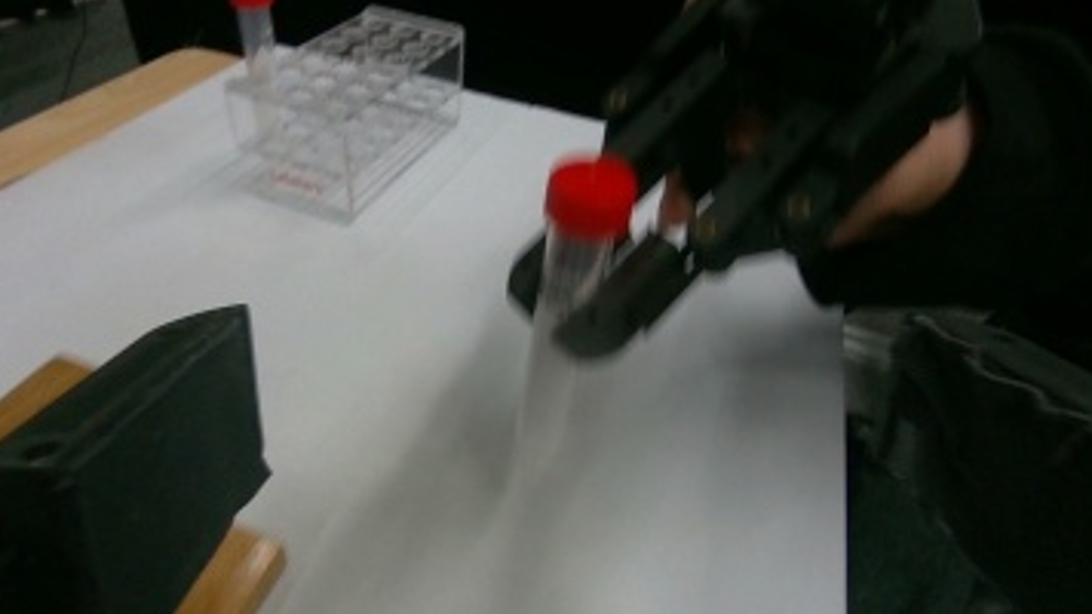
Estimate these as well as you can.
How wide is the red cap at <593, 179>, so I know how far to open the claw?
2.1 centimeters
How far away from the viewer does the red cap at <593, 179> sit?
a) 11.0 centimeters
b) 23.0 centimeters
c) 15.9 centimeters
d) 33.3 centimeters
c
